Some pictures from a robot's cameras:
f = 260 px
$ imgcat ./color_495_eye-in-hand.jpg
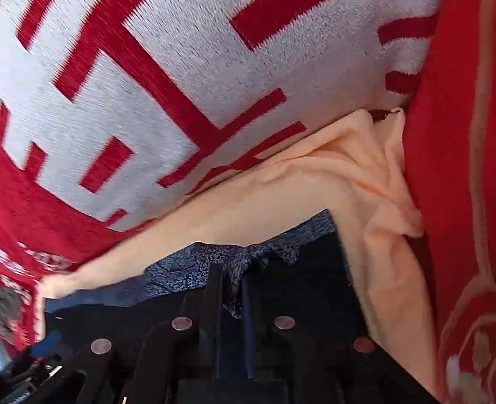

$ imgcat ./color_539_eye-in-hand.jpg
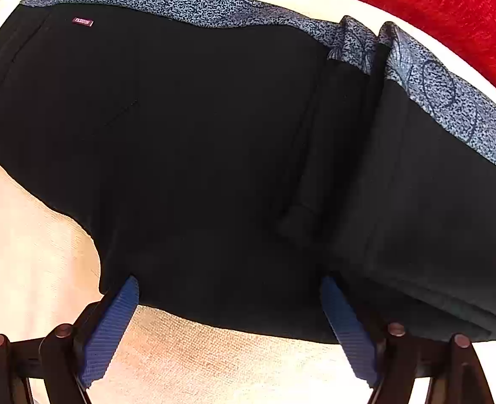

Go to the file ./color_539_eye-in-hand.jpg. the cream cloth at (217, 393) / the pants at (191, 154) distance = 6.3in
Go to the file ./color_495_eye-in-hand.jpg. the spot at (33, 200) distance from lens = 8.6in
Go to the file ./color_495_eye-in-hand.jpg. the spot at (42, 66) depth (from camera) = 4.4in
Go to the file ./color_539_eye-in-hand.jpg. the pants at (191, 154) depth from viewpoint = 6.4in
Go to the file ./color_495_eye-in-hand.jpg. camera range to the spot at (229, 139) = 8.0in
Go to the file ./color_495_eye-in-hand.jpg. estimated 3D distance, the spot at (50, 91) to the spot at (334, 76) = 7.8in
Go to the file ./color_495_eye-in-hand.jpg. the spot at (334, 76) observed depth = 6.5in
